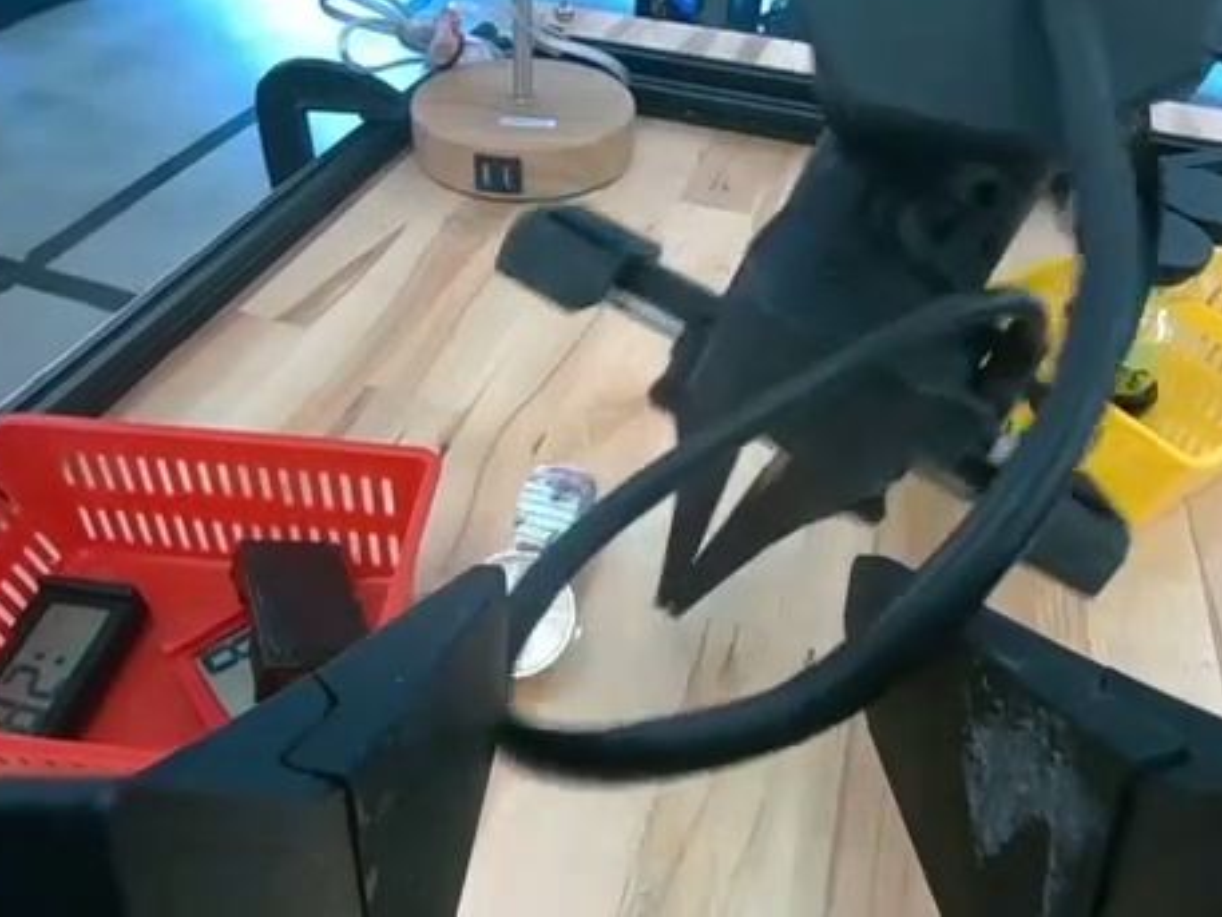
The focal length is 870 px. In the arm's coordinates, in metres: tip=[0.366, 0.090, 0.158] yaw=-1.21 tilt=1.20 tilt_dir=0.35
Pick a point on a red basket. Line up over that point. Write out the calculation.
Red basket: at (76, 498)
Going straight down, the gripper lands: below the image
Offset right in the image ≈ -0.190 m
Offset up in the image ≈ 0.140 m
Image right, in the arm's axes = (cos(yaw), sin(yaw)) = (cos(-1.21), sin(-1.21)) = (0.353, -0.936)
Image up, in the arm's axes = (-sin(yaw), cos(yaw)) = (0.936, 0.353)
Move = offset right × image right + offset up × image up = -0.190 × (0.353, -0.936) + 0.140 × (0.936, 0.353) = (0.064, 0.227) m
Goal = tip + move = (0.366, 0.090) + (0.064, 0.227) = (0.430, 0.317) m
Distance to move = √(0.064² + 0.227²) = 0.236 m
Lined up to begin with (within 0.02 m)? 0.236 ≥ 0.02, so no
